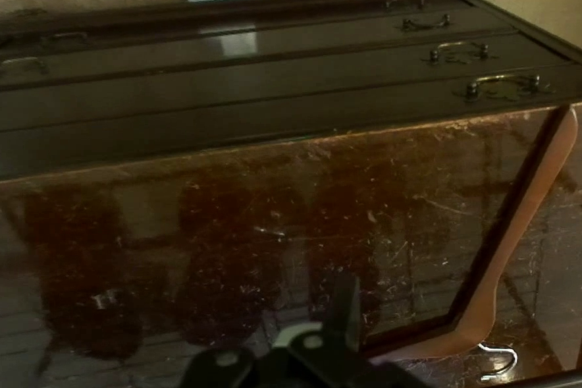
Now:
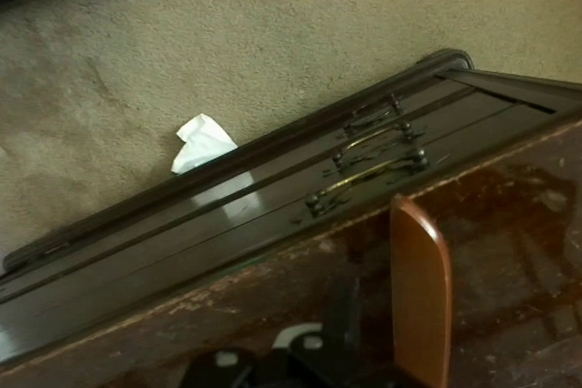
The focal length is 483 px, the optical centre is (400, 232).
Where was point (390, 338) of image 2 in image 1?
[526, 166]
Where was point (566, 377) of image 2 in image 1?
[581, 206]
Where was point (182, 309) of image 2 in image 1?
[449, 126]
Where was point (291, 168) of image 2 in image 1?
[371, 44]
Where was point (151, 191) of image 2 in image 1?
[167, 8]
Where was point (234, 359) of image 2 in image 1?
on the gripper
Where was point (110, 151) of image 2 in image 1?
out of view
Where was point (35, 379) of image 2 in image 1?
[362, 141]
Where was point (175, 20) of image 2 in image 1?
out of view
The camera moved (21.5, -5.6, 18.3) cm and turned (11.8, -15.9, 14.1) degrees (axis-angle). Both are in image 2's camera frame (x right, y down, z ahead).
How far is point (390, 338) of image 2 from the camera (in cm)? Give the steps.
Same point in image 1: (526, 166)
Lens distortion: small
With the camera's turn undone = (526, 166) rotated by (-11.8, 15.9, -14.1) degrees = (670, 214)
Shift in x = 670 − 390 = 280 px
Pixels from centre = 670 − 400 = 270 px
Depth = (focal length × move right − pixels from centre × move ahead) ÷ shift = (483 × 21.5 − 270 × 18.3) ÷ 280 = (10384.5 − 4941) ÷ 280 = 5443.5 ÷ 280 = 19.4 cm
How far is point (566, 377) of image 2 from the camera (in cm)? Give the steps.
Same point in image 1: (581, 206)
Lens distortion: small
With the camera's turn undone = (581, 206) rotated by (-11.8, 15.9, -14.1) degrees = (754, 240)
Shift in x = 754 − 566 = 188 px
Pixels from centre = 754 − 400 = 354 px
Depth = (focal length × move right − pixels from centre × move ahead) ÷ shift = (483 × 21.5 − 354 × 18.3) ÷ 188 = (10384.5 − 6478.2) ÷ 188 = 3906.3 ÷ 188 = 20.8 cm
